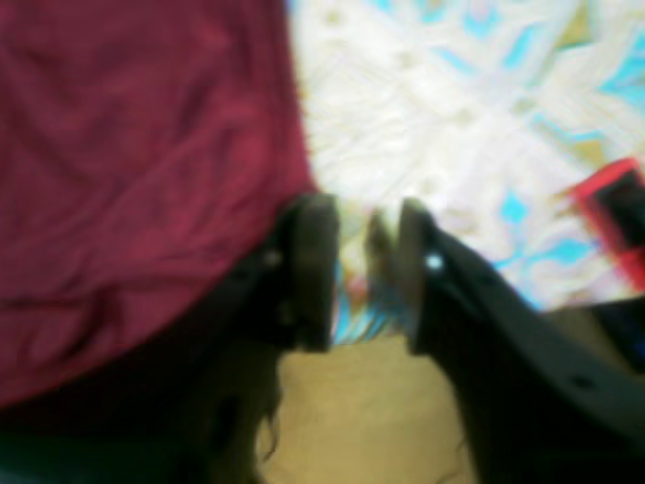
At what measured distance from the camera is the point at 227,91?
0.155m

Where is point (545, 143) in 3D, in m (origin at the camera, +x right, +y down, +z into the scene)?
(0.093, -0.041, 0.144)

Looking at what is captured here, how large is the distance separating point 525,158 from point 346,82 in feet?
0.265

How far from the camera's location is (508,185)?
14.8 cm

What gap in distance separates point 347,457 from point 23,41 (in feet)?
3.572

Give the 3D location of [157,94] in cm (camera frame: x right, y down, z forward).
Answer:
(-6.7, -6.1, 15.9)

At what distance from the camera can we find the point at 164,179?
0.148 m

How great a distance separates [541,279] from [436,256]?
94mm

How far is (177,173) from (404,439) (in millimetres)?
1031

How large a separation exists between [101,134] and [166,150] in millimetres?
32

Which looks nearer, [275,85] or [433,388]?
[275,85]

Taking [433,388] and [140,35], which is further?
[433,388]

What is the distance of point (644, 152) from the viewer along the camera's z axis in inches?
5.46

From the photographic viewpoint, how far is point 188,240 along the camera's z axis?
5.83 inches

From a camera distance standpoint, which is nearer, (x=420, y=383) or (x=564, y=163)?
(x=564, y=163)

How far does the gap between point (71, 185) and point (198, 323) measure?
12.0 cm

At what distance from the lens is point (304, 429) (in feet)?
3.276

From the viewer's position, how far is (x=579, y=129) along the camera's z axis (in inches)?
5.55

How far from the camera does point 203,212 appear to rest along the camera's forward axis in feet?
0.482

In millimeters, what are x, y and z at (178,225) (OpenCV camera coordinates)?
(-55, -6, 148)

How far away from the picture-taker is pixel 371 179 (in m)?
0.156
